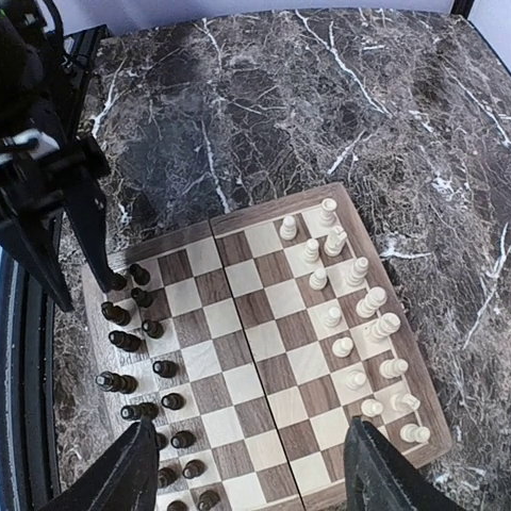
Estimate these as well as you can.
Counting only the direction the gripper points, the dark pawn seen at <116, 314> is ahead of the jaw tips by 19.8 centimeters.
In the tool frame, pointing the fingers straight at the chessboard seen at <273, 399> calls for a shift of 1.9 centimeters right and 14.8 centimeters down.
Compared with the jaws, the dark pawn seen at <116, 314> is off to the left.
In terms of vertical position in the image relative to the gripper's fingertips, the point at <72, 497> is further down.
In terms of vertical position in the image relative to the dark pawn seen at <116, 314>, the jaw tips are further down.
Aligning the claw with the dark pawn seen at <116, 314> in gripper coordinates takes 12.2 centimeters left and 9.6 centimeters down.
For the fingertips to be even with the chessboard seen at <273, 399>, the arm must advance 15.0 centimeters.
